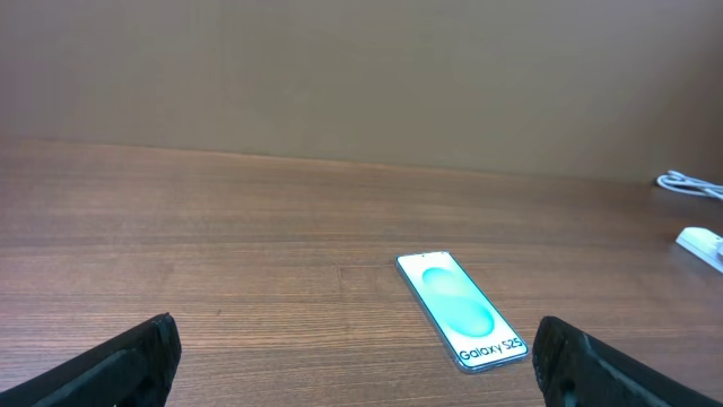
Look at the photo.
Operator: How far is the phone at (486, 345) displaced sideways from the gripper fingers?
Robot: Right by 10.8 cm
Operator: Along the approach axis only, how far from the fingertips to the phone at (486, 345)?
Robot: 16.0 cm
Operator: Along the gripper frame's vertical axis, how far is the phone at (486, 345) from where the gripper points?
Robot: Down by 17.6 cm
